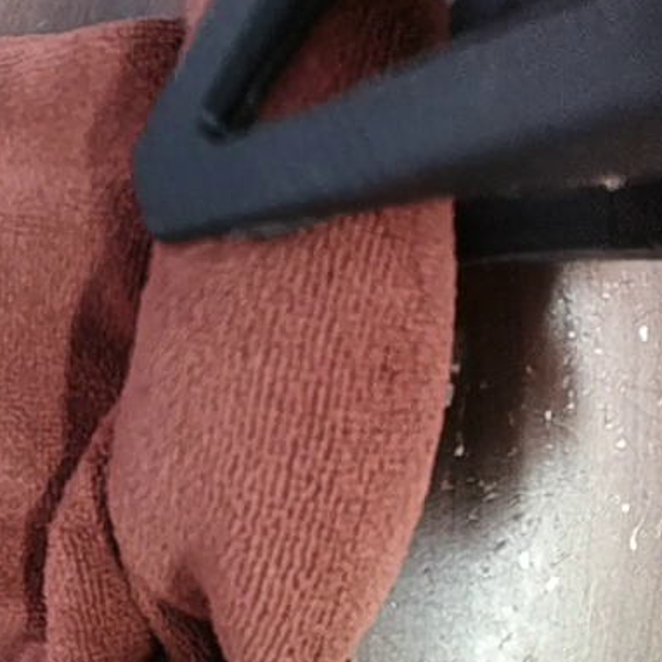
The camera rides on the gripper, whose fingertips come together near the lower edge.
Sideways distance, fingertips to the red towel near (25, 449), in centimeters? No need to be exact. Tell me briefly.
For the red towel: 5cm to the left.

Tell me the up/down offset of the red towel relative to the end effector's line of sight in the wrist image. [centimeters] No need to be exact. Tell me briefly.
Estimate: 3cm up.

